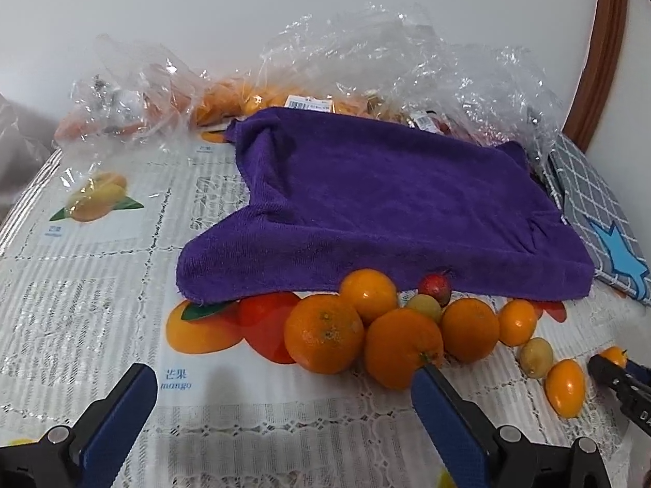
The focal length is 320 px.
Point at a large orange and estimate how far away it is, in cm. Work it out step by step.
Pixel: (322, 328)
Edges: (295, 305), (352, 362)
Apparent size = sqrt((352 - 295)**2 + (362 - 305)**2) = 81 px
True size ~ 4.0 cm
Depth = focal length * true size / apparent size = 320 * 4.0 / 81 = 15.8 cm
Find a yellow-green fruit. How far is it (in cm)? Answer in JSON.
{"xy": [535, 358], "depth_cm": 15.6}
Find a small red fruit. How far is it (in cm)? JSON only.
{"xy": [435, 284], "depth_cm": 18.7}
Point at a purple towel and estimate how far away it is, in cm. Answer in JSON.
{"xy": [346, 195], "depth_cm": 26.7}
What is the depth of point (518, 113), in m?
0.315
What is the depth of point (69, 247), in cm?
20.3
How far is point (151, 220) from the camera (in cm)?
22.8
